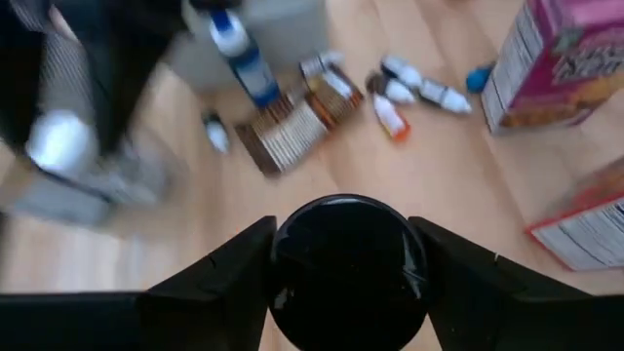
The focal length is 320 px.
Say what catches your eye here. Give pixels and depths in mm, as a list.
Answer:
- black lid [292, 263]: 84 mm

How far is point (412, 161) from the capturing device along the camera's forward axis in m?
0.287

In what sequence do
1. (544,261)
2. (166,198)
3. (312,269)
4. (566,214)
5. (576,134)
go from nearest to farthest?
(312,269), (566,214), (544,261), (576,134), (166,198)

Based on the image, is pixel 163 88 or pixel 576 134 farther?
pixel 163 88

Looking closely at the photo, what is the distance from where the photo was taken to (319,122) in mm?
308

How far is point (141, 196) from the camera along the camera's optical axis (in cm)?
30.7

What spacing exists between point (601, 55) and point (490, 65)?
0.341 feet

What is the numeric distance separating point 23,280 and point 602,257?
1.643 feet

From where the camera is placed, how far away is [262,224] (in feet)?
0.321

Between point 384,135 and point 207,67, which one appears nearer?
point 384,135

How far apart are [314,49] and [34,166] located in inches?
10.58

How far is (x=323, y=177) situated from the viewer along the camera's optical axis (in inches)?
11.82

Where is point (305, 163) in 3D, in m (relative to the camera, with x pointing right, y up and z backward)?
(-0.009, 0.015, -0.310)

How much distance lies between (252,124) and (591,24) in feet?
0.894

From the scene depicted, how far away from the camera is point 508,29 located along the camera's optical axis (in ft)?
1.034

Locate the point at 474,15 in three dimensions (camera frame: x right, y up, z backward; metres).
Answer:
(0.169, 0.173, -0.331)

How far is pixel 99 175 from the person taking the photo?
0.854ft

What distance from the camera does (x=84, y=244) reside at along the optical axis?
32.8 cm
